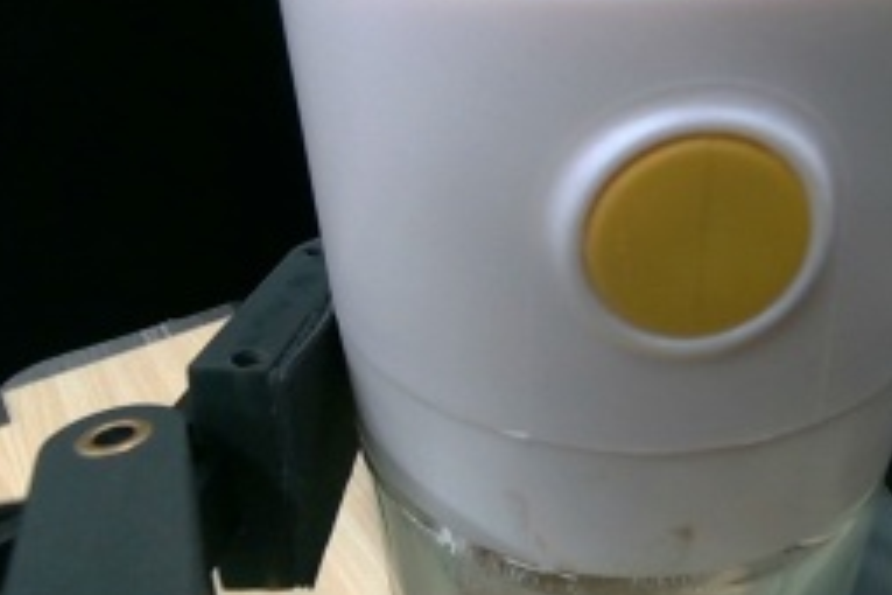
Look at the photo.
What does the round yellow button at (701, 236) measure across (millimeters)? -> Probably around 15 millimeters.
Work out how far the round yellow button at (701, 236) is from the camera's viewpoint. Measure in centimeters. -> Looks like 4.9 centimeters.
